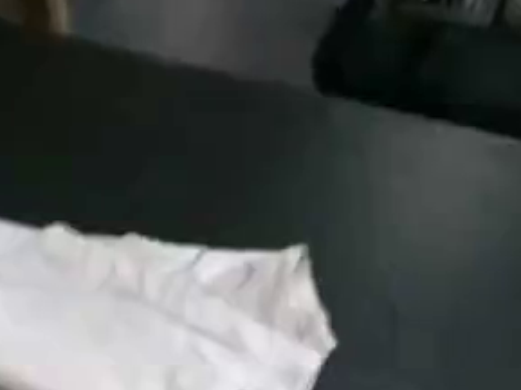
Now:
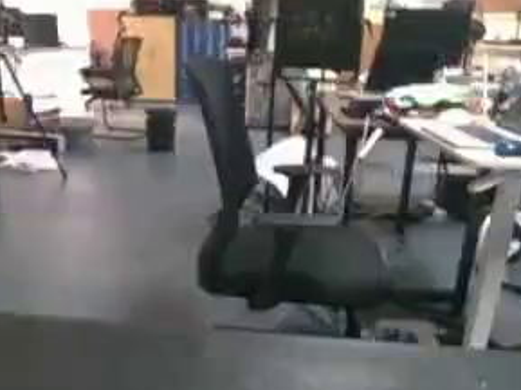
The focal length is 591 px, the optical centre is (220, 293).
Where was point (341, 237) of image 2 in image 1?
[484, 47]
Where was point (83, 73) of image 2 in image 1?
out of view
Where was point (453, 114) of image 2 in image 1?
out of view
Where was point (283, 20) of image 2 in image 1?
out of view
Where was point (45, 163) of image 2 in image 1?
out of view
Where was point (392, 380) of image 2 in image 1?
out of view
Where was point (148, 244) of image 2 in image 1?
[262, 33]
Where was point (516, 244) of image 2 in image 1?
out of view
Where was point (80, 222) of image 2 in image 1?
out of view
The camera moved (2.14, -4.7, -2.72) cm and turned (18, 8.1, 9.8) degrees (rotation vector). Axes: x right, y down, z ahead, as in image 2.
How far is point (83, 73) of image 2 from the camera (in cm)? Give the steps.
In image 1: out of view, so can't triangulate
Estimated depth ≈ 608.5 cm
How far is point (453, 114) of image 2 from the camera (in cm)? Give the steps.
In image 1: out of view, so can't triangulate
Estimated depth ≈ 190.3 cm
